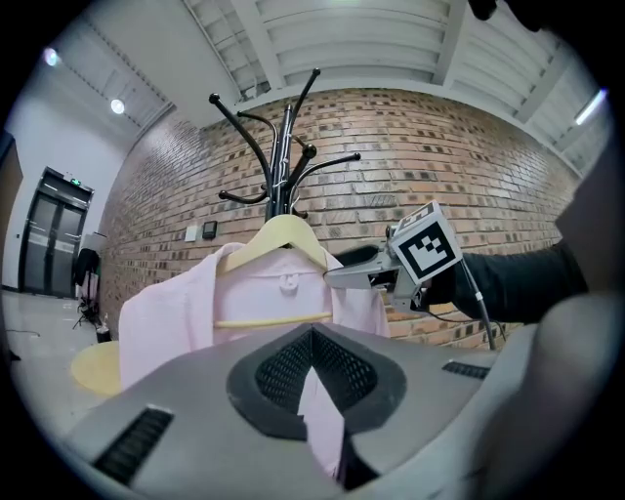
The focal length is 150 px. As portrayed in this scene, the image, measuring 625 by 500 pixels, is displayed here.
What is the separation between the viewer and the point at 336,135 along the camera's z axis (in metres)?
0.687

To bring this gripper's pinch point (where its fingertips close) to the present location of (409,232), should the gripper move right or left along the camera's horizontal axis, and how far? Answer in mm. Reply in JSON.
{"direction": "right", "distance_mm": 92}

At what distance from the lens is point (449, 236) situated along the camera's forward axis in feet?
0.396

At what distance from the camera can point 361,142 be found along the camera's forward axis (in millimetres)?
653

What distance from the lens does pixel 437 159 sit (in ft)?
1.854

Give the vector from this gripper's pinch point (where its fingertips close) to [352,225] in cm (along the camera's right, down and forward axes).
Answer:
(13.5, -13.8, 44.8)

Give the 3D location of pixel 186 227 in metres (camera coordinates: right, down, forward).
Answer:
(-0.792, -0.122, 0.729)

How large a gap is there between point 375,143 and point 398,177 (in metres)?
0.243

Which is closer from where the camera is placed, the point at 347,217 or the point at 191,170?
the point at 347,217

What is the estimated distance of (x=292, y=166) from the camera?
67.4 cm

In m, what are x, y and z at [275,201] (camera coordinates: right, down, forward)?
(-0.079, -0.091, 0.283)

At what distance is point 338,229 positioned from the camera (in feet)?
1.842

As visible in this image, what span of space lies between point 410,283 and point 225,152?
121.1 centimetres

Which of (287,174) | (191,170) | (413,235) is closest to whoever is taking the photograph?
(413,235)

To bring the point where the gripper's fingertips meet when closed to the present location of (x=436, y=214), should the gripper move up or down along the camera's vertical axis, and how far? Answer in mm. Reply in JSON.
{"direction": "up", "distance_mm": 86}

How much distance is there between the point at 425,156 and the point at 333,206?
573 millimetres

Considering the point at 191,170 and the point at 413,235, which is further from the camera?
the point at 191,170

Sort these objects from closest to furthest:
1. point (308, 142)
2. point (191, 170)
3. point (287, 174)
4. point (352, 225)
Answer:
point (287, 174) → point (352, 225) → point (308, 142) → point (191, 170)

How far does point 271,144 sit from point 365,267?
0.892 meters

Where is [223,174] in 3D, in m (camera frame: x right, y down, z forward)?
(-0.561, -0.444, 0.760)

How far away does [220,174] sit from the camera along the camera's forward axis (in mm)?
767

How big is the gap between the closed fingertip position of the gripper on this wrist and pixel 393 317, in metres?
0.503

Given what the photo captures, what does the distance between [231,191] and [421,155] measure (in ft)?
3.318

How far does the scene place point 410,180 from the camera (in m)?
0.566

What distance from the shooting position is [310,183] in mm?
629

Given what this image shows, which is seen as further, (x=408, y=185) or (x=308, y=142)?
(x=308, y=142)

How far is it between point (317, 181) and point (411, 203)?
418mm
